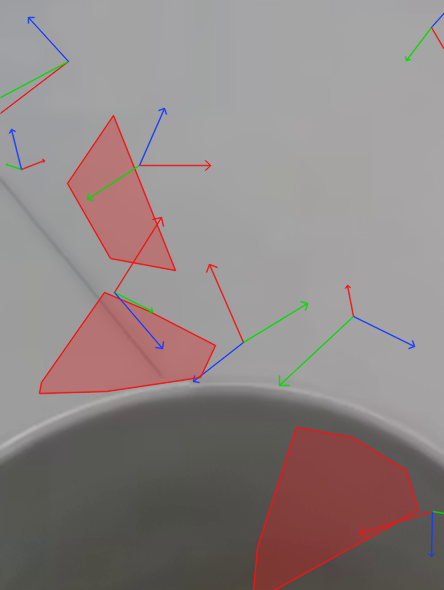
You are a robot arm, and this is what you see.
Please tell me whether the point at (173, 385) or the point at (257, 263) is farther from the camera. The point at (257, 263)
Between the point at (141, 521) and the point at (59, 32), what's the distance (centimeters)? 45 centimetres
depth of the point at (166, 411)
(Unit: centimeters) 25 centimetres
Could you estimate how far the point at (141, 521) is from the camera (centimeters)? 29 centimetres
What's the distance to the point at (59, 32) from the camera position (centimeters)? 65 centimetres
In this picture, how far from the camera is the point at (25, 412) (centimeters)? 49 centimetres
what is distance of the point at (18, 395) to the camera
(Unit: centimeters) 49 centimetres
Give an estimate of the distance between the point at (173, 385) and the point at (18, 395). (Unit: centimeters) 27 centimetres
